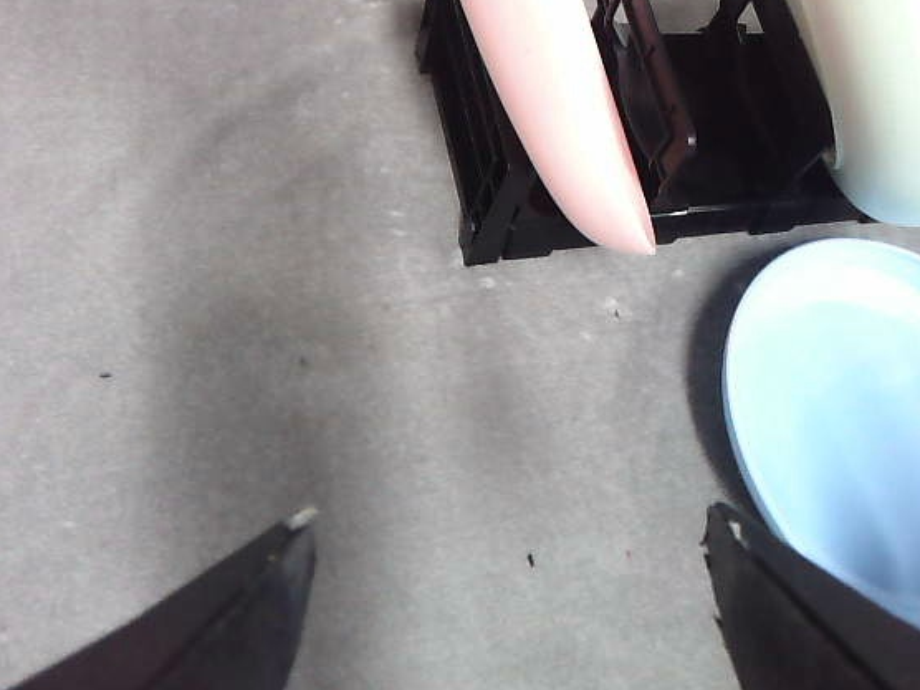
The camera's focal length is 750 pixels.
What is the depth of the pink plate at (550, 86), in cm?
24.8
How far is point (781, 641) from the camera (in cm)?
9.3
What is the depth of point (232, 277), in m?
0.32
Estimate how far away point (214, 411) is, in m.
0.30
